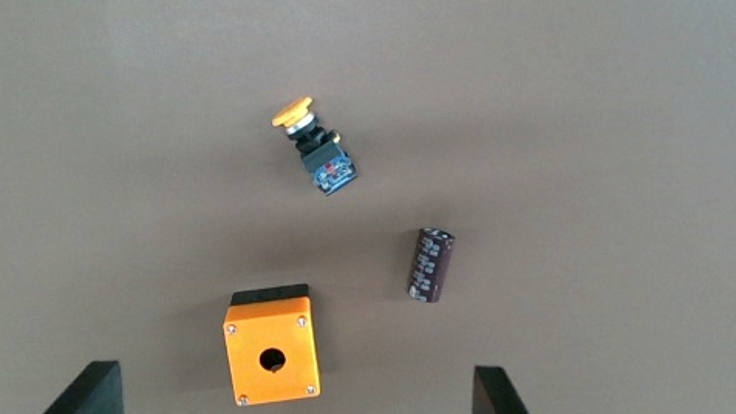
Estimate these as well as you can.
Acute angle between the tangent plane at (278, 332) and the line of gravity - 87°
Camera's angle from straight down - 17°
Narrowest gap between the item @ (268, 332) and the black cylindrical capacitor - 8.8cm
